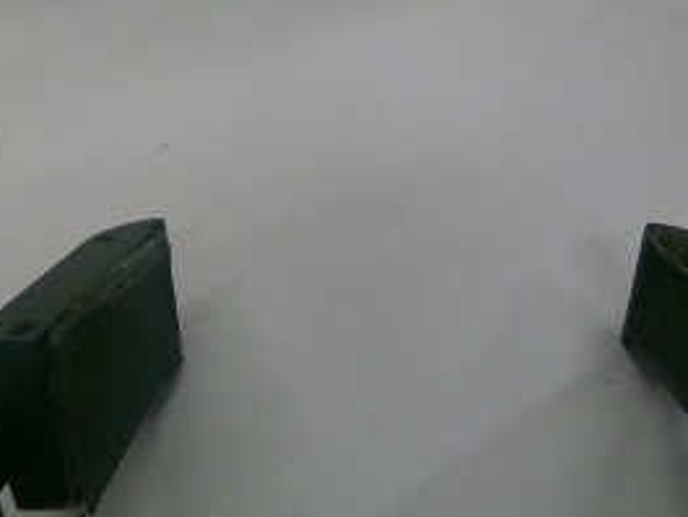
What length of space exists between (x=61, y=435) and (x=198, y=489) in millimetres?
32

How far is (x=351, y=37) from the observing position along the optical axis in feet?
0.500

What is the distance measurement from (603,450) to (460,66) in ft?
0.327

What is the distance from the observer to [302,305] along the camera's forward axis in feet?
0.346

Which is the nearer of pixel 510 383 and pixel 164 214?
pixel 510 383

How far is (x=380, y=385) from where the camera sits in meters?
0.096

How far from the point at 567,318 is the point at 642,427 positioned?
0.073ft

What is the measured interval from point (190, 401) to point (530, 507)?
0.057m

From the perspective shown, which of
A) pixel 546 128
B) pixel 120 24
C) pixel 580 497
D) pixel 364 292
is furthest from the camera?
pixel 120 24

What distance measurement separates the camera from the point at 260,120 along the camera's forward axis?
13.4 centimetres

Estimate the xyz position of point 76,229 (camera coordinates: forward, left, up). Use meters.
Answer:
(0.116, 0.054, 0.006)

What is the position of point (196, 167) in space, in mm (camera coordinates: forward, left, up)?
(125, 32, 20)

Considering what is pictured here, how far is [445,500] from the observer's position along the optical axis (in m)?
0.086

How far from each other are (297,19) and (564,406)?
0.122 m

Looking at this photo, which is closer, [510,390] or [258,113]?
[510,390]

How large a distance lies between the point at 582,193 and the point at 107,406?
101 millimetres

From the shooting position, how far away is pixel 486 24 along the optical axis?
0.156 metres

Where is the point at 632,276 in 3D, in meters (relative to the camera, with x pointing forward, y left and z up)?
(0.109, -0.057, -0.004)

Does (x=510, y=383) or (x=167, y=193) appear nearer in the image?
(x=510, y=383)

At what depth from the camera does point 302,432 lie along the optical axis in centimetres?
9.2

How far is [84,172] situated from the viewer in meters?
0.125

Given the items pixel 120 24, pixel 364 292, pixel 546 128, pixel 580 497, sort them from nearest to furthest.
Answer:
pixel 580 497
pixel 364 292
pixel 546 128
pixel 120 24

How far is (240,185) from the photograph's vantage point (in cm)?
12.2
